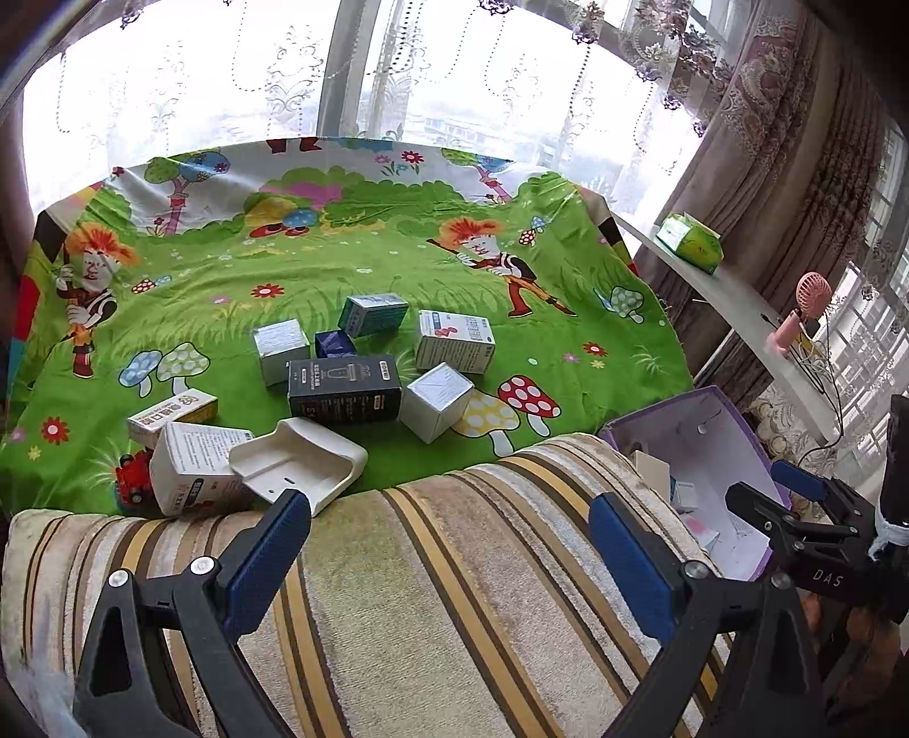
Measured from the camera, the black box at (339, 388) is 24.0 cm away.
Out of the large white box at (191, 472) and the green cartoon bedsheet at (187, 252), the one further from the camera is the green cartoon bedsheet.
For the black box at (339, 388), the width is 4.9 cm.
